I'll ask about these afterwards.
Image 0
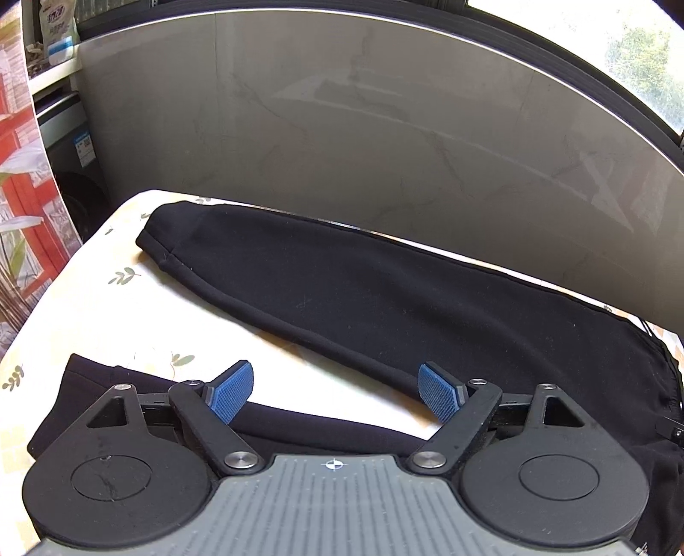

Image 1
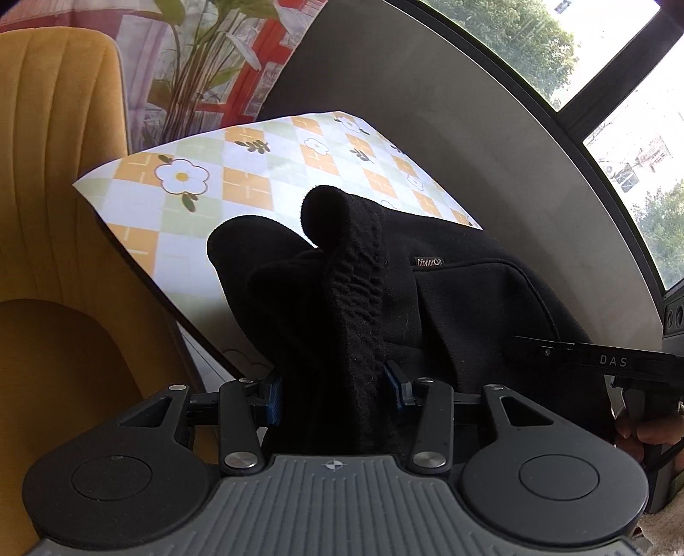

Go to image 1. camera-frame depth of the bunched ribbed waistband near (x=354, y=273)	120 millimetres
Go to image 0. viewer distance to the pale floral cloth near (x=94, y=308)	302 millimetres
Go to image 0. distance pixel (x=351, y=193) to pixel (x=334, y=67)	270 millimetres
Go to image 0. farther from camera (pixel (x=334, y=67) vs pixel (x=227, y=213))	pixel (x=334, y=67)
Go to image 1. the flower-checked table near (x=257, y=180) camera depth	287 millimetres
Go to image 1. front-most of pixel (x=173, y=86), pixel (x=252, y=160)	pixel (x=252, y=160)
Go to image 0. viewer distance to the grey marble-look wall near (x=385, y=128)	524 millimetres
